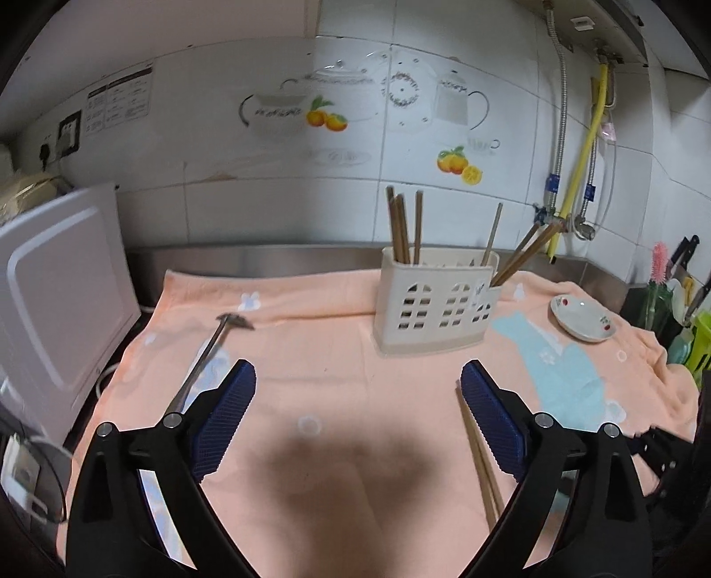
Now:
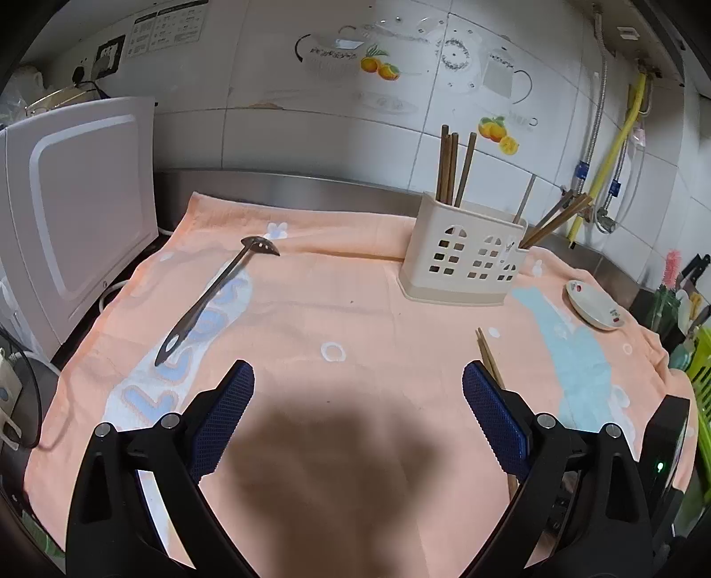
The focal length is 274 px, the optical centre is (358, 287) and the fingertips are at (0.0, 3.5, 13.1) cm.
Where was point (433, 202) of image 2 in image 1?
[391, 264]
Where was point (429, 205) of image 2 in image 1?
[388, 267]
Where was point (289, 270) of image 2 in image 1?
[263, 344]
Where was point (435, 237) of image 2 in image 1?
[398, 297]
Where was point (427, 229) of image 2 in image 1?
[390, 291]
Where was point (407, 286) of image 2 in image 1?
[380, 345]
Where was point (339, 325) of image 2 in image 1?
[314, 397]
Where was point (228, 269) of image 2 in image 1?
[207, 349]
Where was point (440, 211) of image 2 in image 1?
[399, 272]
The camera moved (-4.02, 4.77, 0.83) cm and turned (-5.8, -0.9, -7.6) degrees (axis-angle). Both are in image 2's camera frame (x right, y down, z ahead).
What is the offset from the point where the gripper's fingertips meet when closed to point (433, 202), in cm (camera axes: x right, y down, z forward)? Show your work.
Match in image 1: (391, 264)
Lens distortion: too large to triangulate
Depth by eye ≈ 31.1 cm
Right of the camera ≈ 9.0 cm
Down from the camera ≈ -10.3 cm
Offset = (right, down, depth) − fingertips = (9.0, -10.3, 31.1) − (0.0, 3.5, 13.1) = (9.0, -13.8, 18.0) cm
Is that point where the fingertips would close? no
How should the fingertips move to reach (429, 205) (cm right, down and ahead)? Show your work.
Match in image 1: (388, 267)
Lens distortion: too large to triangulate
Depth by eye ≈ 32.3 cm
Right of the camera ≈ 8.8 cm
Down from the camera ≈ -10.2 cm
Offset = (right, down, depth) − fingertips = (8.8, -10.2, 32.3) − (0.0, 3.5, 13.1) = (8.8, -13.7, 19.2) cm
Is that point where the fingertips would close? no
